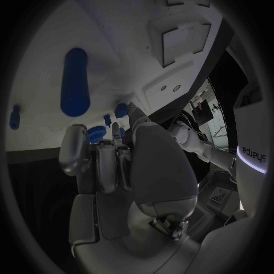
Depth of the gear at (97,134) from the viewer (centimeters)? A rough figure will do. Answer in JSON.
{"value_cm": 17}

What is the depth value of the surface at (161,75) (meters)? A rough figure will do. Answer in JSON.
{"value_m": 0.12}

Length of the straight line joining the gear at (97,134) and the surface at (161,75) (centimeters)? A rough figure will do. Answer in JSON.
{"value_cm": 17}

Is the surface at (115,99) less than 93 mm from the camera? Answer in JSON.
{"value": false}

